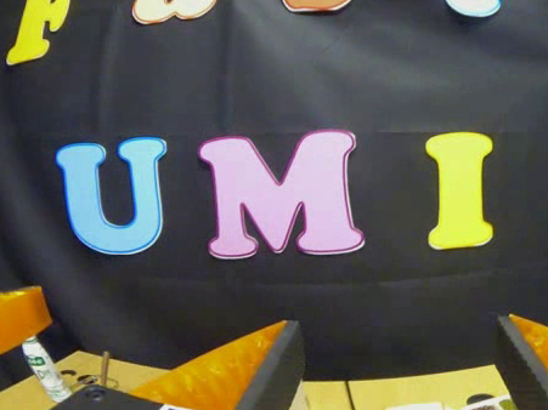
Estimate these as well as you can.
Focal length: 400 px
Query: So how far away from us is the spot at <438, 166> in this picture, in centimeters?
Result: The spot at <438, 166> sits 89.1 cm from the camera.
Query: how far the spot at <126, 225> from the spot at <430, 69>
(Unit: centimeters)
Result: The actual distance between the spot at <126, 225> and the spot at <430, 69> is close to 90.6 cm.
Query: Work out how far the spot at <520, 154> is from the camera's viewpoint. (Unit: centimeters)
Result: From the viewpoint of this photo, the spot at <520, 154> is 85.5 cm away.
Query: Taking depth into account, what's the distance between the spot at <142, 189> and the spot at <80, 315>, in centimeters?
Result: The real-world distance between the spot at <142, 189> and the spot at <80, 315> is approximately 46.4 cm.
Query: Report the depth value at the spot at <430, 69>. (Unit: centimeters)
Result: The distance between the lens and the spot at <430, 69> is 89.3 cm.
